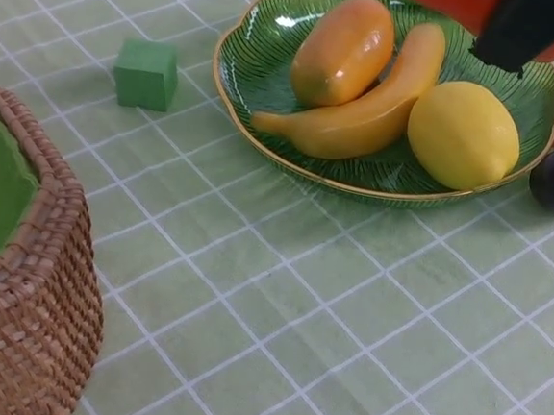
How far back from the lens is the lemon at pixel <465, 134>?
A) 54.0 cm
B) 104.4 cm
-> A
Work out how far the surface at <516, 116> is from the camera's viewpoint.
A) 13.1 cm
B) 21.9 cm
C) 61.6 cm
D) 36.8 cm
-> C
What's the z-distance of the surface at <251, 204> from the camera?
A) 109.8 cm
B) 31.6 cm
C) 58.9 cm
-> C
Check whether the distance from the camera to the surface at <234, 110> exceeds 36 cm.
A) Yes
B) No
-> A
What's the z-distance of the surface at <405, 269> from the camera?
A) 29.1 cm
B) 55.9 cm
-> B
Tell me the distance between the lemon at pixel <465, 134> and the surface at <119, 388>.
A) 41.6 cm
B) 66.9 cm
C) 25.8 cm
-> C
